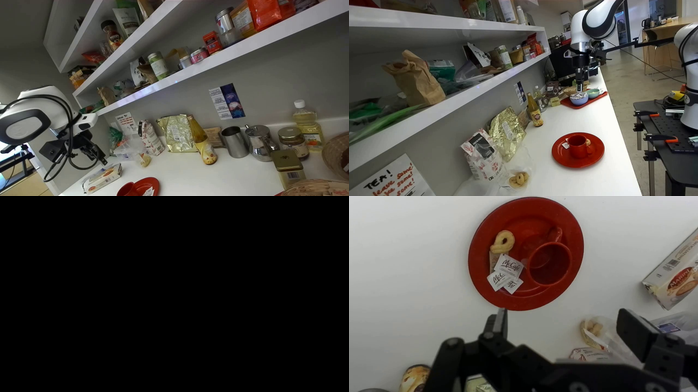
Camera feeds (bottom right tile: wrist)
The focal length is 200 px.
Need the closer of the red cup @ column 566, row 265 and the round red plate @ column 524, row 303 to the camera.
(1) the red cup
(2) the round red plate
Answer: (1) the red cup
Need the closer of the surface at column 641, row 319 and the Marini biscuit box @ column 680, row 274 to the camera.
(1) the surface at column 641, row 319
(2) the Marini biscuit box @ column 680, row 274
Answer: (1) the surface at column 641, row 319
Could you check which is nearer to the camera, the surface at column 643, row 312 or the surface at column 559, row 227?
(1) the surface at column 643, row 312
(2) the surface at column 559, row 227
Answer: (2) the surface at column 559, row 227
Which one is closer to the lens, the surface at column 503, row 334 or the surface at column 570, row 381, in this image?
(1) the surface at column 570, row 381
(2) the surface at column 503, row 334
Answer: (1) the surface at column 570, row 381
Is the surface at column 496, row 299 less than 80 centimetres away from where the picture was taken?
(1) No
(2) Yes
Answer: (2) Yes
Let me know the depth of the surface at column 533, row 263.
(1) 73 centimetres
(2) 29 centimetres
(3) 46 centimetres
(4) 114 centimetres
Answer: (3) 46 centimetres
